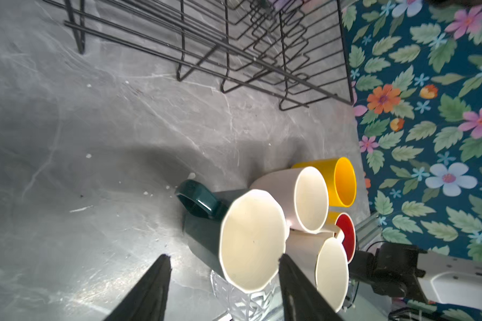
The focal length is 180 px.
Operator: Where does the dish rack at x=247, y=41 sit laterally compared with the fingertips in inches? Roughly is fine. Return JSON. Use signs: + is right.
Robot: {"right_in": 2}
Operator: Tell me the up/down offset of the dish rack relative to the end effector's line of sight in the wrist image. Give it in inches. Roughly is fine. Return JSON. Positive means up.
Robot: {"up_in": 5}
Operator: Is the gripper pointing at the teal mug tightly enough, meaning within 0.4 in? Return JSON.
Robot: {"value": false}
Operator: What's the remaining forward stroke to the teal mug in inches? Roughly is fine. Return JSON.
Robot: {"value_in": 2}
